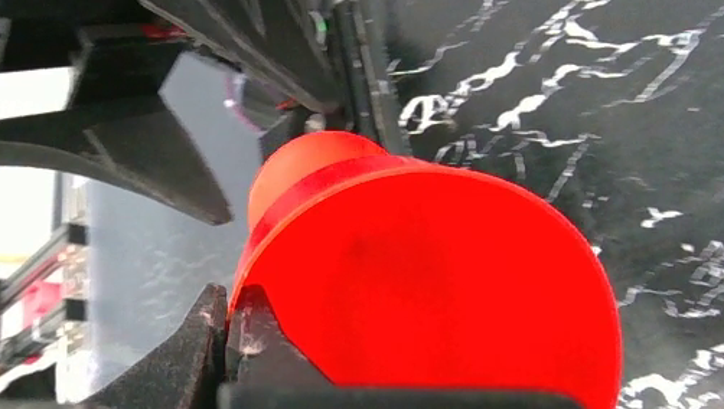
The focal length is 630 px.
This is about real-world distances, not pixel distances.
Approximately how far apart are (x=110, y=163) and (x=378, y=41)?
0.279 meters

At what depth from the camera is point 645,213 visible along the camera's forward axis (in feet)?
1.100

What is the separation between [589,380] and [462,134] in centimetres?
27.8

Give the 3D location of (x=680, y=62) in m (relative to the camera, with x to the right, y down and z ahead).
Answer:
(0.156, -0.071, 0.340)

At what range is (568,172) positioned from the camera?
367 millimetres

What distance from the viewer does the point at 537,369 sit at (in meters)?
0.168

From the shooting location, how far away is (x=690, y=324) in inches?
12.25

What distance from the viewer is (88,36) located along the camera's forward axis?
244 mm

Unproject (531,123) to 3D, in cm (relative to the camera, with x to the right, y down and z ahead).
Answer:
(9.7, -4.8, 38.9)

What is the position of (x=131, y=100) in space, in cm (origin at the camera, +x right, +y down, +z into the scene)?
(-11.3, -5.1, 29.4)

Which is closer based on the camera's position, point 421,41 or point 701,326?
point 701,326

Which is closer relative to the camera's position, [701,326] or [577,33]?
[701,326]

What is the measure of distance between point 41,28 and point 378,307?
0.556 feet

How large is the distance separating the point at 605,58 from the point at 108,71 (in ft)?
0.864

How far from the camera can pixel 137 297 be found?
2.229 feet

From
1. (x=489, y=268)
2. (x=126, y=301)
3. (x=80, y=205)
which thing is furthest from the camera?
(x=80, y=205)

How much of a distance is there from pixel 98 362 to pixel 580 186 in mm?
598

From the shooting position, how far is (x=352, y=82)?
0.506 m

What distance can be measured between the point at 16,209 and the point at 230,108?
1848 millimetres

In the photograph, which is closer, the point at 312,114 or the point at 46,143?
the point at 46,143

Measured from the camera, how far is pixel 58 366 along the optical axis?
2.602ft

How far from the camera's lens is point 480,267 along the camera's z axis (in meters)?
0.176

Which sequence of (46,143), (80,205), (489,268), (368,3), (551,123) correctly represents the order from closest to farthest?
1. (489,268)
2. (46,143)
3. (551,123)
4. (368,3)
5. (80,205)
